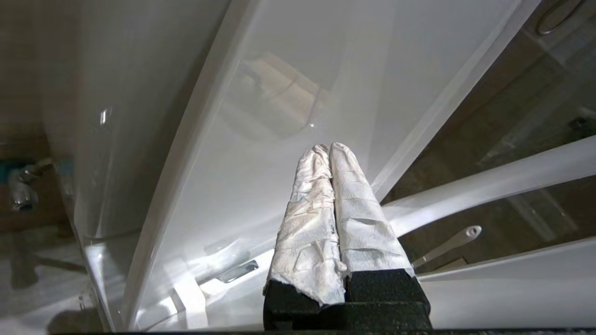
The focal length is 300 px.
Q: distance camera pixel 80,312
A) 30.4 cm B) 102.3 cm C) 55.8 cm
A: C)
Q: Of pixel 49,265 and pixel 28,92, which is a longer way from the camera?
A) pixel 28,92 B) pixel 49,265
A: B)
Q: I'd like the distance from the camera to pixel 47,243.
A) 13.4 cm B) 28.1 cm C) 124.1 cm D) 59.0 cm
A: D)
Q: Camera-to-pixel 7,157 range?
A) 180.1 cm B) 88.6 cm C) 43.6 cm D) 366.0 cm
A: C)
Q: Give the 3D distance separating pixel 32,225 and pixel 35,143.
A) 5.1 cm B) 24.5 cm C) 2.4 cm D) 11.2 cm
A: B)
